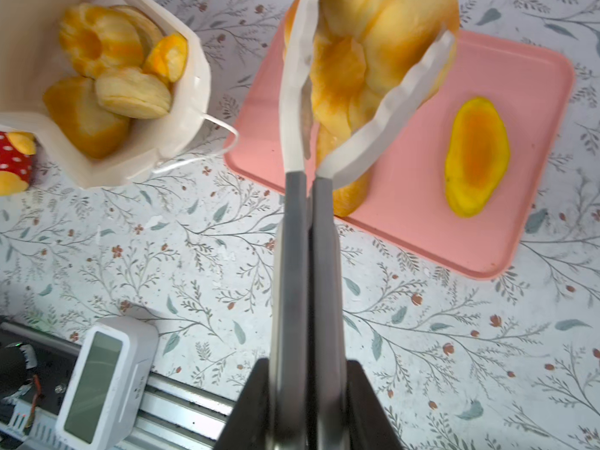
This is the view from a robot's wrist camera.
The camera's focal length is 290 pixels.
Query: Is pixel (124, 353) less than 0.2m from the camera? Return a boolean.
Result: False
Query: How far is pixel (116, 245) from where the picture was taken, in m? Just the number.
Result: 0.450
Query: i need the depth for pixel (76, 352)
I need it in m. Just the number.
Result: 0.436
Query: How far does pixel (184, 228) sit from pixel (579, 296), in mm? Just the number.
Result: 479
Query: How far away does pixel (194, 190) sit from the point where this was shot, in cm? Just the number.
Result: 42.9
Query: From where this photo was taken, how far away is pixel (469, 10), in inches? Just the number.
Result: 14.2
